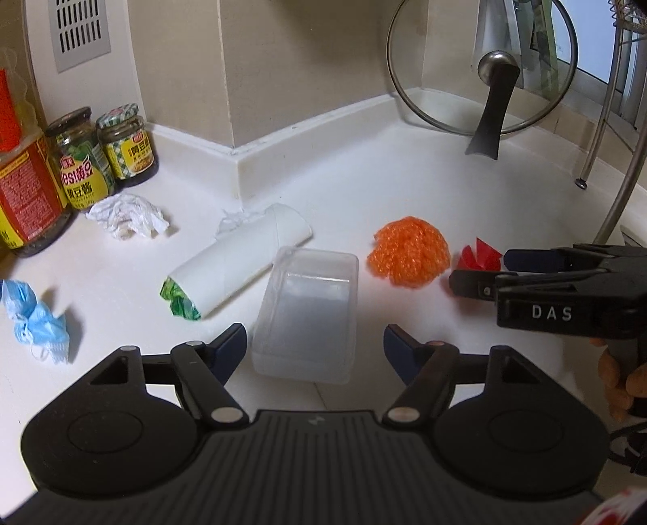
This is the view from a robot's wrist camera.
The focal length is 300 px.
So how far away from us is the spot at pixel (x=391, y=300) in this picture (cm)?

About 21.1 cm

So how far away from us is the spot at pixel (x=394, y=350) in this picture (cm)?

About 12.4 cm

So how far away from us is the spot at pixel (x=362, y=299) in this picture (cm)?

About 21.2 cm

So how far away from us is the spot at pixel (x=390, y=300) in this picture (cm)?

About 21.1 cm

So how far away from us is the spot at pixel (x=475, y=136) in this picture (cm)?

About 38.5 cm

